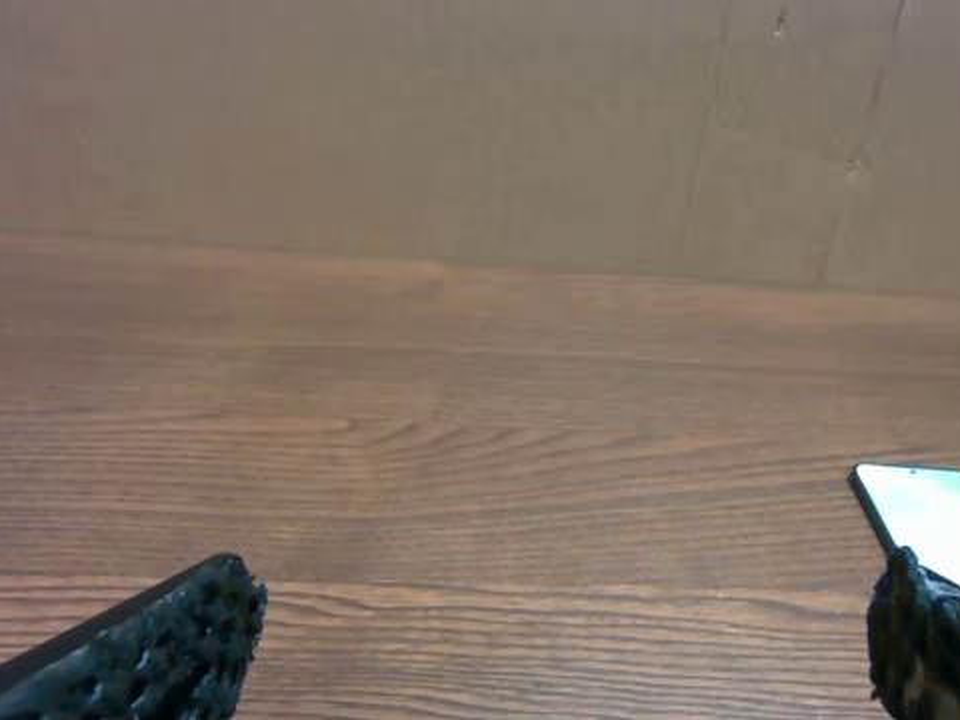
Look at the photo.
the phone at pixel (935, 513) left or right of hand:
right
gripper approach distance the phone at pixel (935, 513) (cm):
21.6
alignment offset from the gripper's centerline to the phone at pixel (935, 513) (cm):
right 20.2, down 16.2
